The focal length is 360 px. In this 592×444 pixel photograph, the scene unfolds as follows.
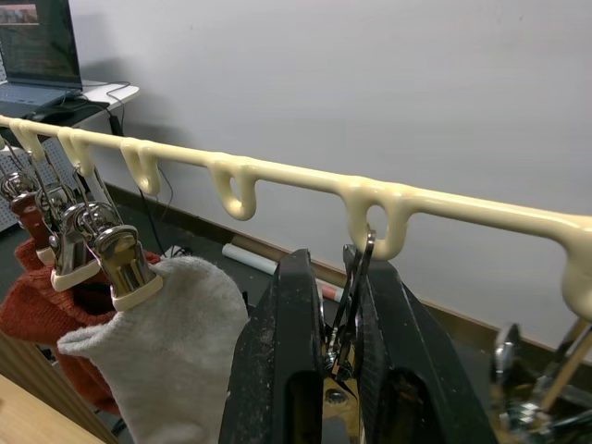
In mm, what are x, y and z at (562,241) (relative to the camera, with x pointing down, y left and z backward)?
(4, -50, -67)

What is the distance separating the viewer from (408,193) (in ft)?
0.255

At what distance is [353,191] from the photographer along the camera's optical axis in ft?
0.272

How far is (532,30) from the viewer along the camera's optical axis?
23.33 inches

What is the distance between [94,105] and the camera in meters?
0.917

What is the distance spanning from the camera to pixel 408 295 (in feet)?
0.244

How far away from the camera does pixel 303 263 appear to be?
8.2 cm

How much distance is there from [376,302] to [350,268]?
0.69 inches

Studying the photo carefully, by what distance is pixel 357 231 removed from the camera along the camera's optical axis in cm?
8.5

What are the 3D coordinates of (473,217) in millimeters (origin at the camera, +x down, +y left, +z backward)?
(0, -36, -72)

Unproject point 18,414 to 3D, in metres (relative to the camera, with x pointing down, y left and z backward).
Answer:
(0.145, 0.206, -0.264)

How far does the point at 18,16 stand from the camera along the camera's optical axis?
0.972 meters

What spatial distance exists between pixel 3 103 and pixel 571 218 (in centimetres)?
124.8

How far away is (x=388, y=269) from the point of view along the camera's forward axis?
0.080m
